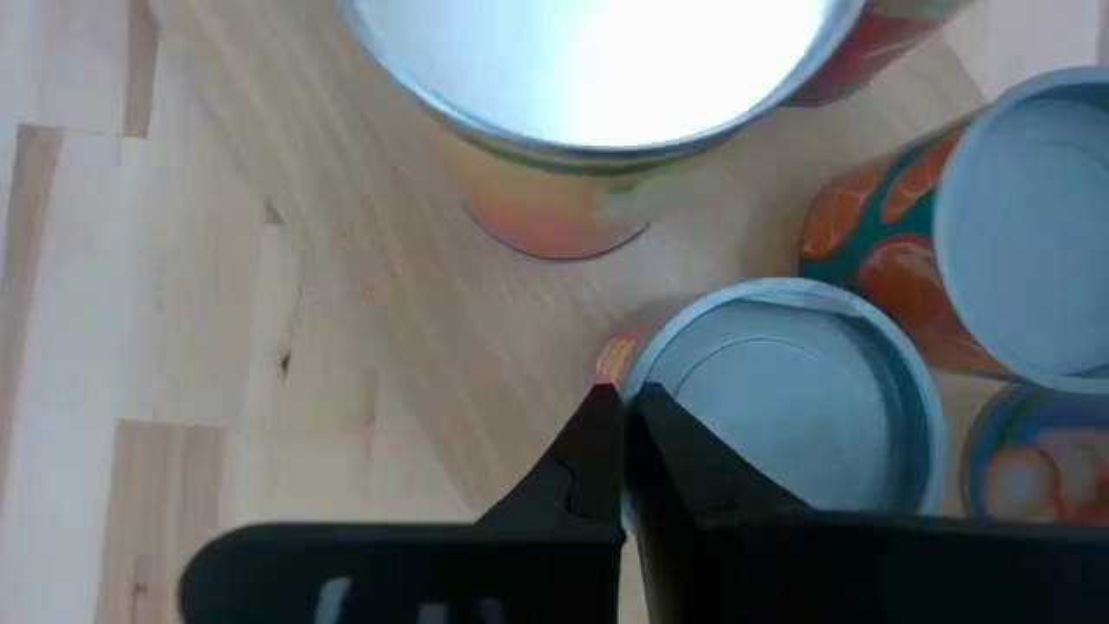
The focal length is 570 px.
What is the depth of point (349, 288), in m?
0.158
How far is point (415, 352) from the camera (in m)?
0.159
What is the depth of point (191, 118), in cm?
19.8
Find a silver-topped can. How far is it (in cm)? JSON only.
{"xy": [782, 390], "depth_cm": 11.3}
